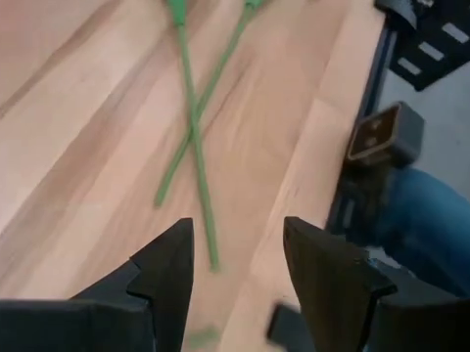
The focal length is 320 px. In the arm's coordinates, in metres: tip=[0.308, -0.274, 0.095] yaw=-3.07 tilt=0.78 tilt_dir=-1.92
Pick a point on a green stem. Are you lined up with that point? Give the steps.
Green stem: pixel (160, 192)
Where the gripper would land if it went straight down: (162, 262)
Error right in the image ≈ -0.004 m
Error up in the image ≈ 0.046 m
Image right, in the arm's axes = (cos(yaw), sin(yaw)) = (cos(-3.07), sin(-3.07)) = (-0.997, -0.072)
Image up, in the arm's axes = (-sin(yaw), cos(yaw)) = (0.072, -0.997)
Move = error right × image right + error up × image up = -0.004 × (-0.997, -0.072) + 0.046 × (0.072, -0.997) = (0.007, -0.046) m
Target = tip + move = (0.308, -0.274) + (0.007, -0.046) = (0.315, -0.320) m
Length of the move = √(0.007² + (-0.046)²) = 0.047 m
Lined up (within 0.02 m)? 0.047 ≥ 0.02, so no
